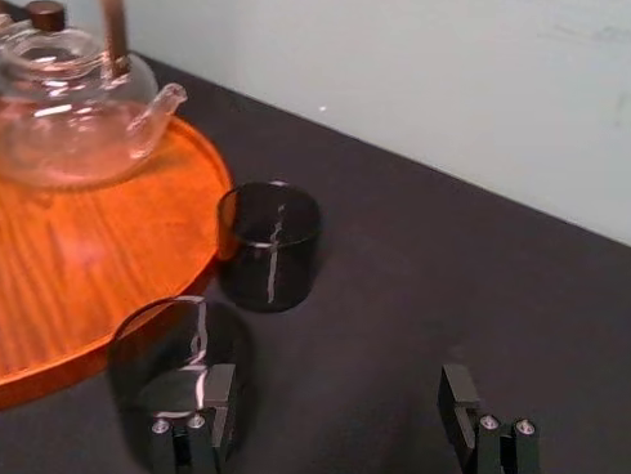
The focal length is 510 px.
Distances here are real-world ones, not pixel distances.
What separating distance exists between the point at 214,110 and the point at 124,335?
1.097ft

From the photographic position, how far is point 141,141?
0.381 m

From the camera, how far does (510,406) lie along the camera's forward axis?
0.292 meters

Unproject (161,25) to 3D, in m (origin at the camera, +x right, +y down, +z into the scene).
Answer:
(-0.176, -0.243, 0.575)

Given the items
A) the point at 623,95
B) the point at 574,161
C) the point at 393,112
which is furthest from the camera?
the point at 393,112

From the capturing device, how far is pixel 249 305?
32.1cm

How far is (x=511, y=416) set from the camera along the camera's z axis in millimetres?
287

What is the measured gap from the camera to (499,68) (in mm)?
421

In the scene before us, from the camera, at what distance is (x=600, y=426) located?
28.9 cm

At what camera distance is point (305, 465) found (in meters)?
0.252

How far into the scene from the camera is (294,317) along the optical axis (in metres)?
0.326

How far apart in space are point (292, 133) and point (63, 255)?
0.828 ft

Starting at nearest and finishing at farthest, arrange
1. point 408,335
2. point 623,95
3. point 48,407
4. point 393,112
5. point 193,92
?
point 48,407 → point 408,335 → point 623,95 → point 393,112 → point 193,92

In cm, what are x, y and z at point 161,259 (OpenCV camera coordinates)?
(-10.5, 1.5, 34.7)

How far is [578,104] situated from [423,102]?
132mm

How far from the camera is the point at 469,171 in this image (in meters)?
0.482

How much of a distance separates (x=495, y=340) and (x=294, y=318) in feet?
0.432

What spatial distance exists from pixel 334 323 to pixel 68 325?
159mm

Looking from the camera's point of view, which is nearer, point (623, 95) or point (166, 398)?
point (166, 398)

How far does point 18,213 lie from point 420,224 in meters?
0.306

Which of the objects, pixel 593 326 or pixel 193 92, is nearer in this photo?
pixel 593 326

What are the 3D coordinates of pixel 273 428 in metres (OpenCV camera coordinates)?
(-0.022, 0.100, 0.266)

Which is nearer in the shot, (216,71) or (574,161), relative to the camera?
(574,161)
